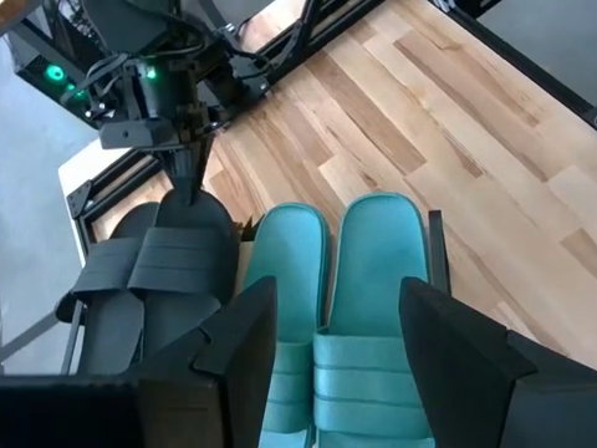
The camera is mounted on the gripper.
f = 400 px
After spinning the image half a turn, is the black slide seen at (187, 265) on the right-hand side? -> yes
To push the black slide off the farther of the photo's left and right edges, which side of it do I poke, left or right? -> left
